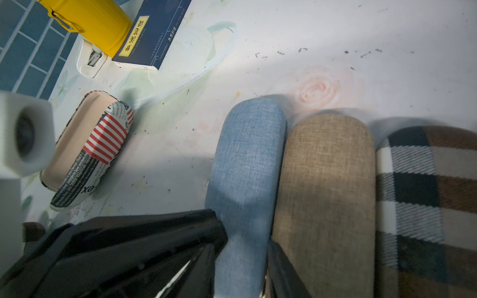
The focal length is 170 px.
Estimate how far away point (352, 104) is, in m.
0.159
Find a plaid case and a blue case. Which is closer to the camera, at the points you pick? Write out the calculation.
Plaid case: at (426, 193), depth ≈ 9.5 cm
Blue case: at (247, 167), depth ≈ 13.7 cm
Compare the depths: 9.5 < 13.7
Closer: plaid case
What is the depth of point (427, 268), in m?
0.087
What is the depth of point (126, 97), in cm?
30.9
